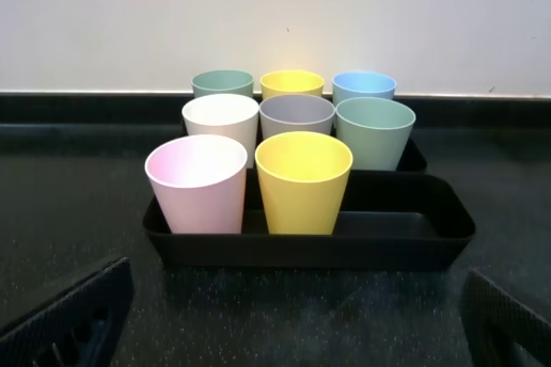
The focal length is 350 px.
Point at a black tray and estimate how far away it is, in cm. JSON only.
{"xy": [406, 228], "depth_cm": 32.4}
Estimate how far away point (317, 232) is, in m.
0.272
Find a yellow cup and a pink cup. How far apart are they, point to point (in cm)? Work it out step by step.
Yellow cup: pixel (303, 159), depth ≈ 30.3 cm
Pink cup: pixel (194, 166), depth ≈ 29.3 cm
Difference across the image ≈ 9.3 cm
Depth difference = 30.3 - 29.3 = 1.0 cm
Total distance = √(difference across the image² + depth difference²) = √(9.3² + 1.0²) = 9.4 cm
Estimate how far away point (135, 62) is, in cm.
47.0
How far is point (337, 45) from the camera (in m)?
0.444
